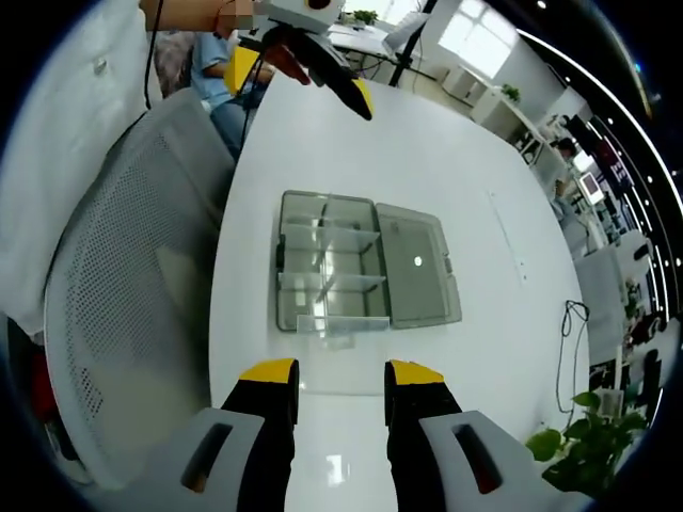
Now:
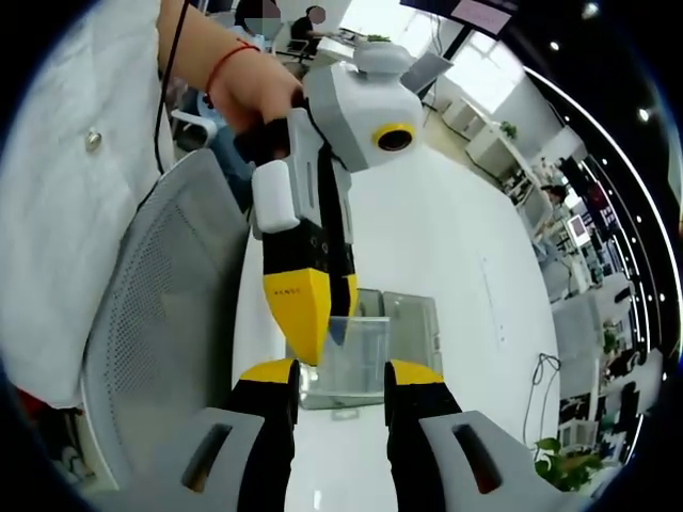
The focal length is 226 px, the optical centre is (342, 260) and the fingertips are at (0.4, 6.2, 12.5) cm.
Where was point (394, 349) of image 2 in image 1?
[396, 267]
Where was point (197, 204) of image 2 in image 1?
[181, 139]
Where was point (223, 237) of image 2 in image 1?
[207, 171]
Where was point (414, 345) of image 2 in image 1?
[420, 264]
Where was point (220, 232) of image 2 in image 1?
[204, 167]
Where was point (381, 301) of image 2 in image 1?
[374, 213]
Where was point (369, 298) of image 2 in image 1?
[360, 209]
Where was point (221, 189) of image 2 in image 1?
[206, 124]
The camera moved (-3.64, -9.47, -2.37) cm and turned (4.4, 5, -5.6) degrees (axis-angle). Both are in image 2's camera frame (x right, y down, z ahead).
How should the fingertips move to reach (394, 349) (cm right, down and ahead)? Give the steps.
In image 1: (396, 267)
Lens distortion: too large to triangulate
Depth ≈ 30.7 cm
Right of the camera ≈ 7.7 cm
Down from the camera ≈ 13.0 cm
From the fingertips = (right, down, depth) − fingertips = (7.7, 13.0, 30.7) − (0.4, 6.2, 12.5) = (7.3, 6.8, 18.2) cm
Between the fingers? no
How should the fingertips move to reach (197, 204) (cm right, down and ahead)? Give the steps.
In image 1: (181, 139)
Lens distortion: too large to triangulate
Depth ≈ 21.7 cm
Right of the camera ≈ -16.6 cm
Down from the camera ≈ -6.5 cm
From the fingertips = (right, down, depth) − fingertips = (-16.6, -6.5, 21.7) − (0.4, 6.2, 12.5) = (-17.0, -12.7, 9.2) cm
Between the fingers? no
